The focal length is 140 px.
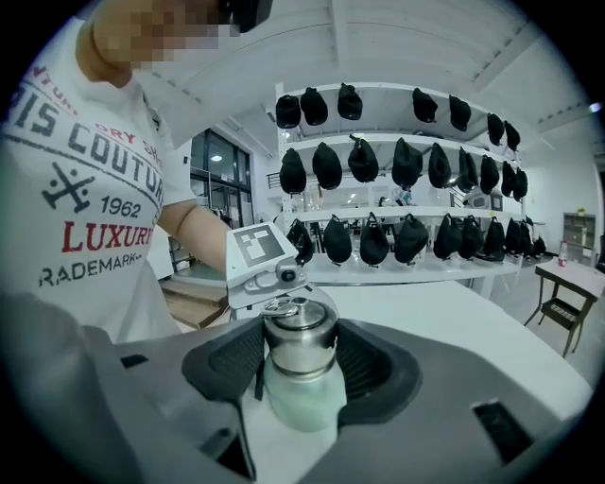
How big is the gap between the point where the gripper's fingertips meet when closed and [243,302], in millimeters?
74

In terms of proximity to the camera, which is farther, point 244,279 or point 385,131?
point 385,131

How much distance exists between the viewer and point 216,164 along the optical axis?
3.83 meters

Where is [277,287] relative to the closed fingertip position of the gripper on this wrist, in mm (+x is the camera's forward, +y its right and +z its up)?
(58, -22, 5)

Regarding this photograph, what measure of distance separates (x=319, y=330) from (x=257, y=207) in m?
6.04

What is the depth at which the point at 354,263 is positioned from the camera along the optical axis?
3.096ft

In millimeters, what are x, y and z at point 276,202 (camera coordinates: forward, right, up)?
(6364, -1190, 2038)

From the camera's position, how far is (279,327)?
9.4cm

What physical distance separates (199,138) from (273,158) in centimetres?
344.0

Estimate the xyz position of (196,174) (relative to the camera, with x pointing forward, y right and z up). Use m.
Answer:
(3.051, -2.828, 1.937)

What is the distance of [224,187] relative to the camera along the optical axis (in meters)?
4.25

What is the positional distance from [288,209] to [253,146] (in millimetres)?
5975

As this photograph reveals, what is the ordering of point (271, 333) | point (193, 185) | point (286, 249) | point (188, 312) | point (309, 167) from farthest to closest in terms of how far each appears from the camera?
point (193, 185) → point (188, 312) → point (309, 167) → point (286, 249) → point (271, 333)

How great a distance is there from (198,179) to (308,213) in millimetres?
4250

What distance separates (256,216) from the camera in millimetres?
5668

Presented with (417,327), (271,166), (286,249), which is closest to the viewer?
(286,249)

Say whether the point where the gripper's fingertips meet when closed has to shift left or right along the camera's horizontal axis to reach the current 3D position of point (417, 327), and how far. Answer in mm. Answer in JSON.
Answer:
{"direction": "right", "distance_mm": 232}

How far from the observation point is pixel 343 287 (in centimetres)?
42.5

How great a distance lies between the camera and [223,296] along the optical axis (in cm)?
159.7

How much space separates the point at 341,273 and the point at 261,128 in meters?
5.50

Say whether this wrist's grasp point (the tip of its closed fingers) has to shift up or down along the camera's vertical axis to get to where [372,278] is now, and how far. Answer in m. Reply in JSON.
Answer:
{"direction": "down", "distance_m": 0.121}

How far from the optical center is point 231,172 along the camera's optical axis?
4551 millimetres

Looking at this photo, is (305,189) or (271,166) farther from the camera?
(271,166)

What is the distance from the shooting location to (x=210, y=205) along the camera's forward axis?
3.71m

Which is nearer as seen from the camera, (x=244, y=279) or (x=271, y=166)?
(x=244, y=279)

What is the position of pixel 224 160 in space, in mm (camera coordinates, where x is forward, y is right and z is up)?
(4136, -2687, 3001)

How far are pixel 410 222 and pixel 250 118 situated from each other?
16.998 ft
